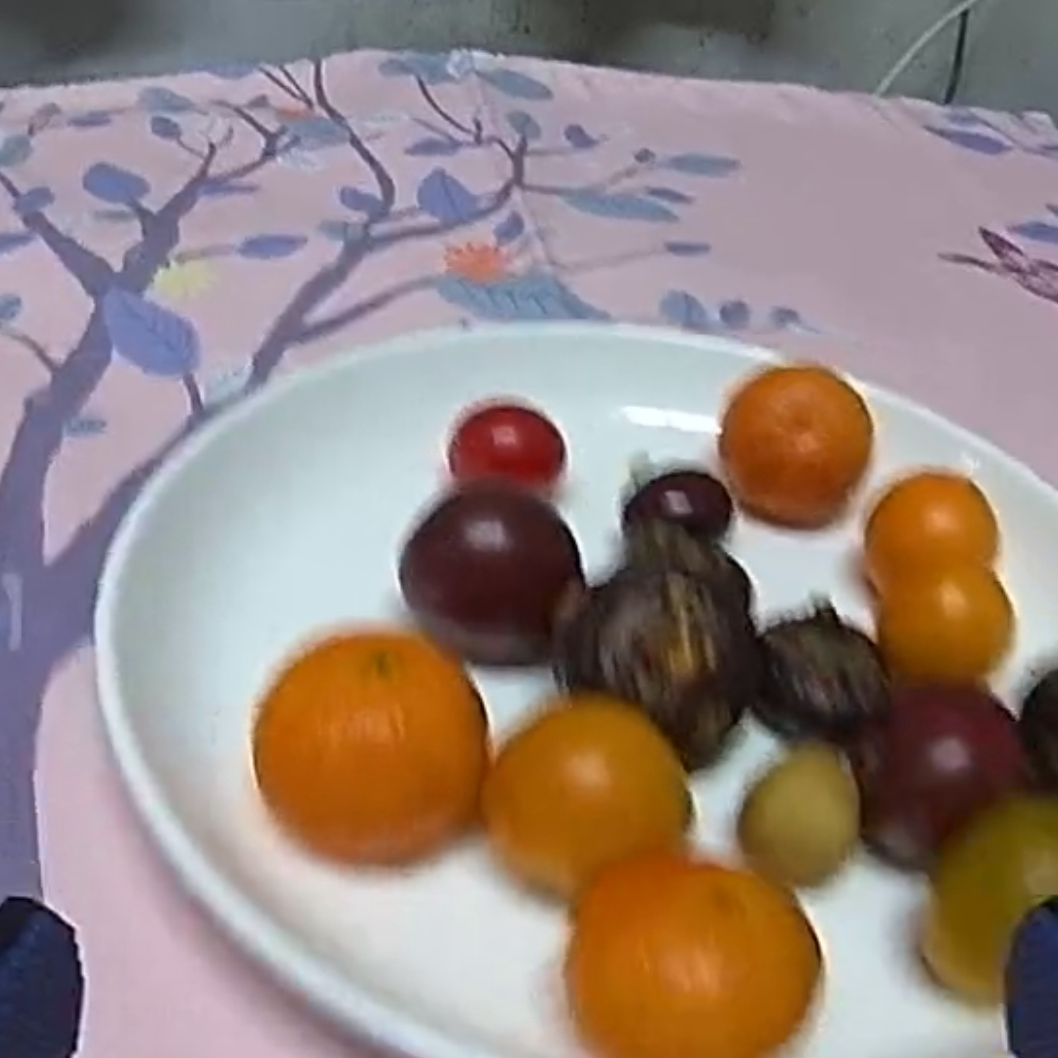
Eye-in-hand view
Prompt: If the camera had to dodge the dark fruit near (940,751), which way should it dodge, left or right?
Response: left

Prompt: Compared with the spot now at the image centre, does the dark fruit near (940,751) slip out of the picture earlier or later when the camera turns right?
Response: later

